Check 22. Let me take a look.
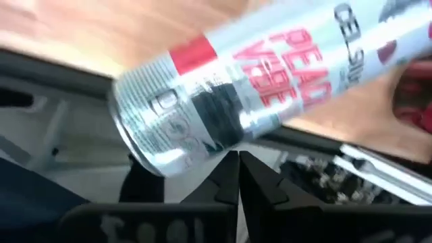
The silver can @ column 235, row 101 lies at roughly 9 cm from the camera.
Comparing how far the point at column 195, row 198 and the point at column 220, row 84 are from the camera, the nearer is the point at column 195, row 198.
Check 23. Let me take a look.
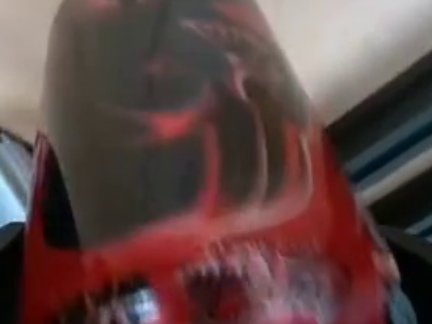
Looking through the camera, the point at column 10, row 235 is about 9 cm away.
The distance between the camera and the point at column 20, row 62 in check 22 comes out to 12 cm.
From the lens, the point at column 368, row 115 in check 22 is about 19 cm away.
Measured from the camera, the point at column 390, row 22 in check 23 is 19 cm away.
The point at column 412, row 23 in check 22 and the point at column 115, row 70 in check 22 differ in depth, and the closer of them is the point at column 412, row 23 in check 22.
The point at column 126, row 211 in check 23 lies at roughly 7 cm from the camera.
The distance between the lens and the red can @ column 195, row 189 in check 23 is 7 cm.
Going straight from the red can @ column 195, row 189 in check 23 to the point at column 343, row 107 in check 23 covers 16 cm.
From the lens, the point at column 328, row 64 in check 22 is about 9 cm away.
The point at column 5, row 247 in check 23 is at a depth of 9 cm.
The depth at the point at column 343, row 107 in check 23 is 22 cm.
